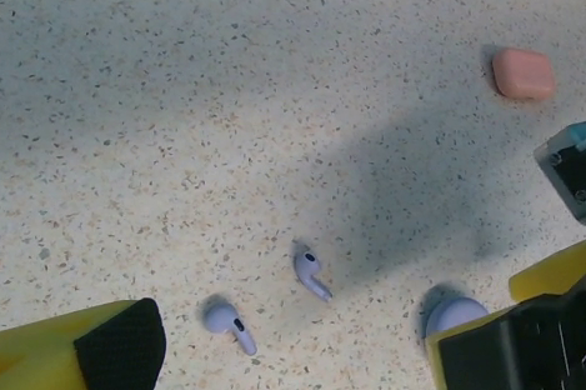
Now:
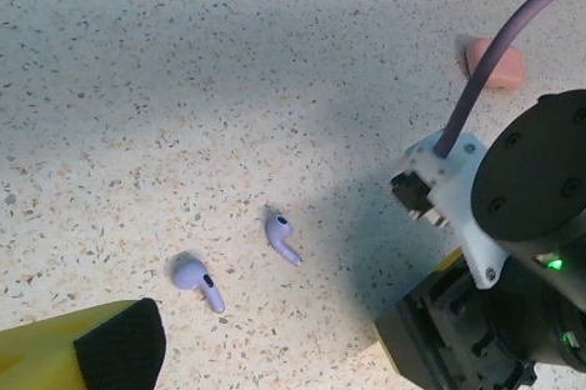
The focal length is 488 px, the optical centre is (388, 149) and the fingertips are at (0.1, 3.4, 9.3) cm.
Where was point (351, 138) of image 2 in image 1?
[377, 163]
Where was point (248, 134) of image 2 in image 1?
[272, 169]
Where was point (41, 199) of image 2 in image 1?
[74, 251]
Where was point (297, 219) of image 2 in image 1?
[326, 252]
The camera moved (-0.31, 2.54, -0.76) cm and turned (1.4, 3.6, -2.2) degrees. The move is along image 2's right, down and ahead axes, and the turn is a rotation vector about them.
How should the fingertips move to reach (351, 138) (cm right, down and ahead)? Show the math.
Match in image 1: (377, 163)
Lens distortion: small
Without the rotation = (377, 163) rotated by (-1.4, -3.6, 2.2) degrees = (345, 174)
Parallax in y = 174 - 138 = 36 px
Pixels from centre = 174 - 149 = 25 px
Depth = (focal length * move down - pixels from centre * move ahead) / parallax = (488 * 2.54 - 25 * (-0.76)) / 36 = (1239.52 - (-19)) / 36 = 1258.52 / 36 = 35.0 cm
Right of the camera = (x - centre x) * depth / focal length = (351 - 388) * 35.0 / 488 = -2.7 cm
Down from the camera = (y - centre y) * depth / focal length = (138 - 149) * 35.0 / 488 = -0.8 cm
From the fingertips = (right, down, depth) - fingertips = (-2.7, -0.8, 35.0) - (0.1, 3.4, 9.3) = (-2.8, -4.2, 25.7) cm
Between the fingers? no
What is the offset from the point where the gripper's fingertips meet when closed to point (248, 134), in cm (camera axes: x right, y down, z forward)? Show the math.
Match in image 1: (272, 169)
Lens distortion: small
Without the rotation = (272, 169) rotated by (-1.4, -3.6, 2.2) degrees = (238, 176)
Parallax in y = 176 - 134 = 42 px
Pixels from centre = 176 - 149 = 27 px
Depth = (focal length * move down - pixels from centre * move ahead) / parallax = (488 * 2.54 - 27 * (-0.76)) / 42 = (1239.52 - (-20.52)) / 42 = 1260.04 / 42 = 30.0 cm
Right of the camera = (x - centre x) * depth / focal length = (248 - 388) * 30.0 / 488 = -8.6 cm
Down from the camera = (y - centre y) * depth / focal length = (134 - 149) * 30.0 / 488 = -0.9 cm
From the fingertips = (right, down, depth) - fingertips = (-8.6, -0.9, 30.0) - (0.1, 3.4, 9.3) = (-8.7, -4.3, 20.7) cm
Between the fingers? no
